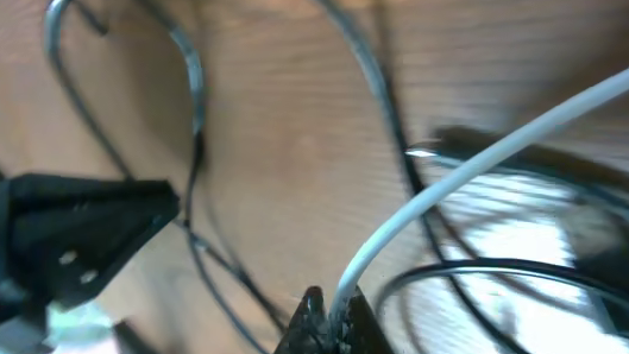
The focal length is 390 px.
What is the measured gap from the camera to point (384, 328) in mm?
171

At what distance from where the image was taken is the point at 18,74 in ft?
1.829

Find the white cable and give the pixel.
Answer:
(505, 140)

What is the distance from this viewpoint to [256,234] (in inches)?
8.89

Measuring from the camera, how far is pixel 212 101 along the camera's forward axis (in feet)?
0.710

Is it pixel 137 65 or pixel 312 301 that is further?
pixel 137 65

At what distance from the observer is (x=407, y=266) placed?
0.497ft

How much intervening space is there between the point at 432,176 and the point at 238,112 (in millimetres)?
111

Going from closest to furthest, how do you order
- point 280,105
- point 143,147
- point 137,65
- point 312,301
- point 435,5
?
point 312,301, point 435,5, point 280,105, point 137,65, point 143,147

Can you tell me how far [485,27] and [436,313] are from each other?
10.3 centimetres

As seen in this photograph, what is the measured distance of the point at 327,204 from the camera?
174 millimetres

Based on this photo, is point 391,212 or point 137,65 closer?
point 391,212

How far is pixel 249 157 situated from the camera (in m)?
0.207

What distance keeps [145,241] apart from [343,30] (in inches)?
6.86

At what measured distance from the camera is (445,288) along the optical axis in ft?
0.462

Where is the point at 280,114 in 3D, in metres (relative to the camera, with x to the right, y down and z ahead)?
(-0.016, -0.029, 0.179)

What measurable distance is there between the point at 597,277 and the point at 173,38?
22.9 centimetres

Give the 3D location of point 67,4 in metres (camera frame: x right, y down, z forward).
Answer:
(-0.210, -0.147, 0.334)
